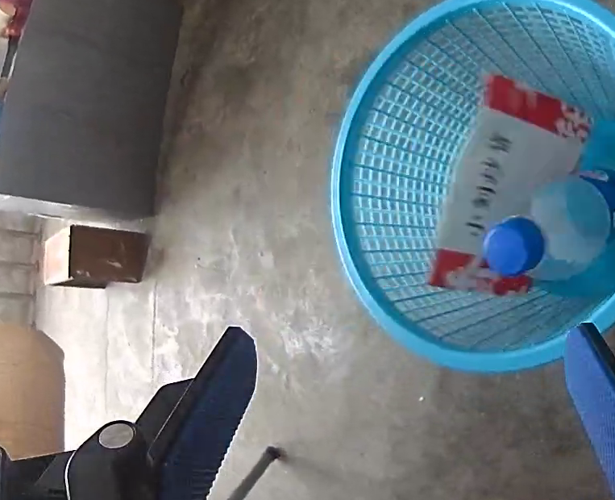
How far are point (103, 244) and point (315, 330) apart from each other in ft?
2.14

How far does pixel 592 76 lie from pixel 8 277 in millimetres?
2475

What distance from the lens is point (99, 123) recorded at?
1020 millimetres

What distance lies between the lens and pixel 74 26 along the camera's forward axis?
0.96 meters

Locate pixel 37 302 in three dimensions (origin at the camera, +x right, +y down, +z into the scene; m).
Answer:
(-1.339, 0.272, 2.157)

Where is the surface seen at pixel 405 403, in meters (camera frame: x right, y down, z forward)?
(0.112, 0.188, 0.571)

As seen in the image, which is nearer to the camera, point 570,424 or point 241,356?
point 241,356

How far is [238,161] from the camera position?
2.839 ft

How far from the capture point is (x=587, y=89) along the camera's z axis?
1.131ft

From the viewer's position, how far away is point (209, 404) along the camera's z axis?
95mm

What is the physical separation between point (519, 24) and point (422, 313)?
0.22m

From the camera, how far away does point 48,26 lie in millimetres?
913

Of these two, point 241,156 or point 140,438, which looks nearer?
point 140,438

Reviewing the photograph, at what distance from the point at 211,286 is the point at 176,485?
836mm

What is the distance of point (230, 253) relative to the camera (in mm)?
860

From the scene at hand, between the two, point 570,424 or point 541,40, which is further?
point 570,424

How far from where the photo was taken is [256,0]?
88.9 centimetres
